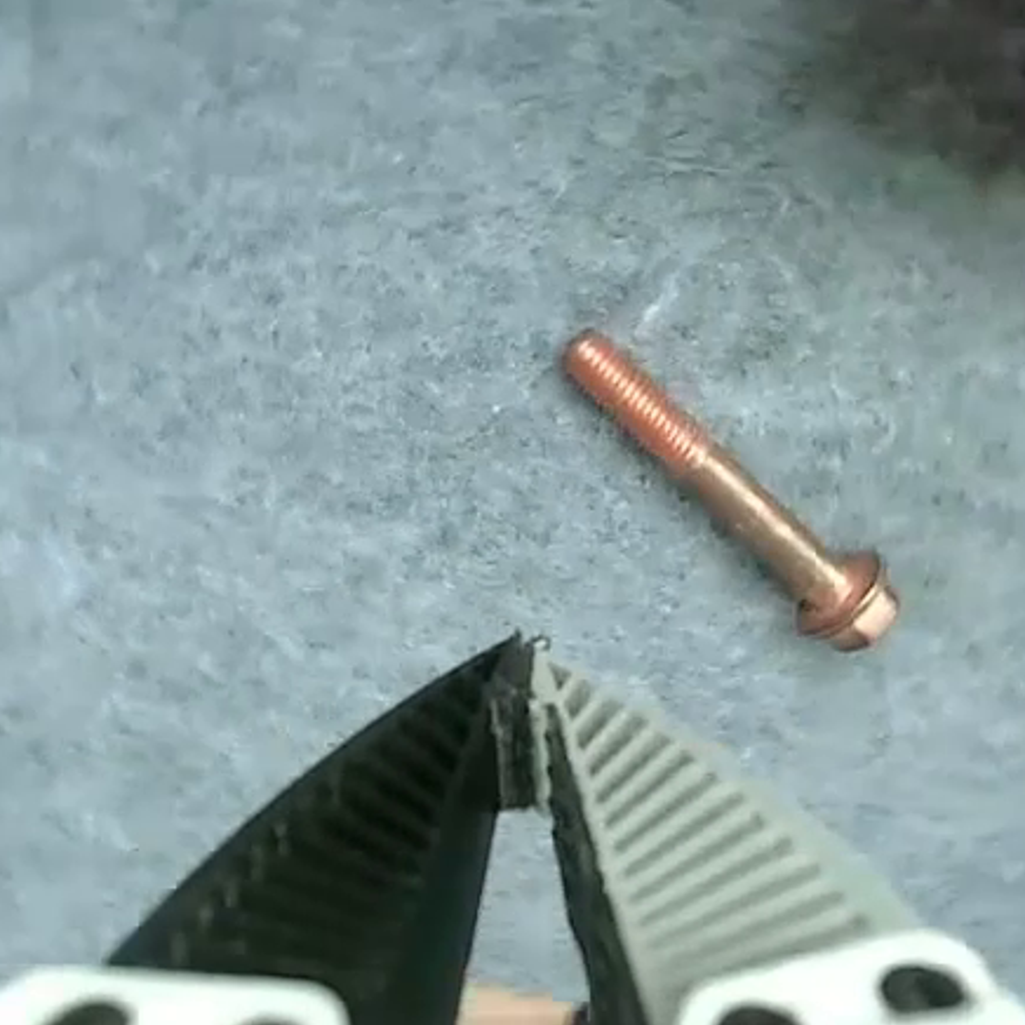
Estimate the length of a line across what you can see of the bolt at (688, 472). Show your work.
Physical span ≈ 7.4 cm
Edge pixels: (570, 377), (885, 630)
Span in the image = √((885 − 570)² + (630 − 377)²) = 404 px
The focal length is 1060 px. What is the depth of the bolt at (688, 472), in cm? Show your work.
Distance from the camera = focal length × physical span / span in the image = 1060 × 7.4 / 404 = 19.4 cm
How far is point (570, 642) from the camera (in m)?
0.21
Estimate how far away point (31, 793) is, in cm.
22.2
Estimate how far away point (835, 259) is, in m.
0.18
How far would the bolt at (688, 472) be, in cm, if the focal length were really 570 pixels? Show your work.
Distance from the camera = focal length × physical span / span in the image = 570 × 7.4 / 404 = 10.4 cm
